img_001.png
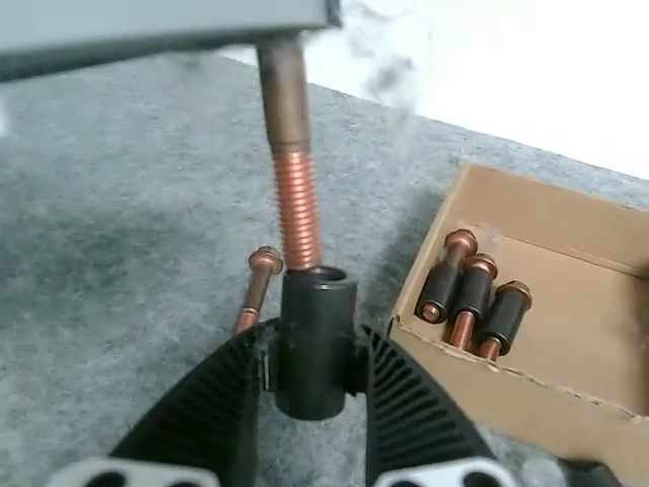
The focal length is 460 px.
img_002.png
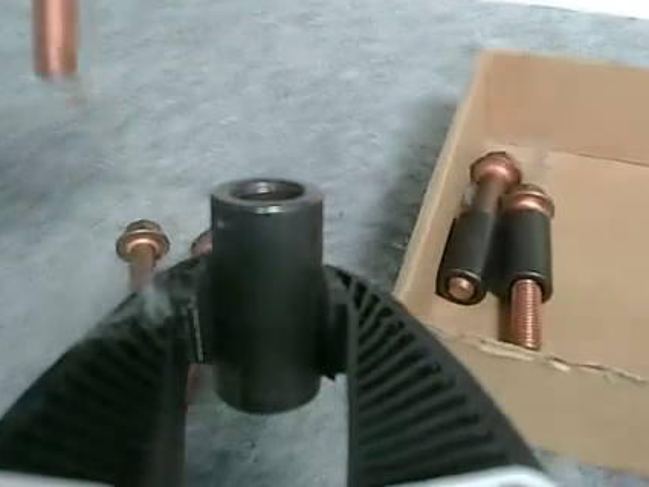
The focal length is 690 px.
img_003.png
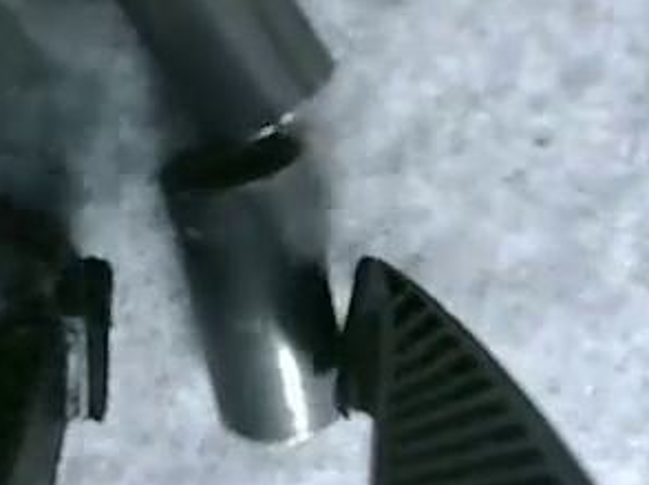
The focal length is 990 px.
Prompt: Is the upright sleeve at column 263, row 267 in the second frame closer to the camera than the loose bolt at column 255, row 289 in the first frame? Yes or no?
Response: Yes

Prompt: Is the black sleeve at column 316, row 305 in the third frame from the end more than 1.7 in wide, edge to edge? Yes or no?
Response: No

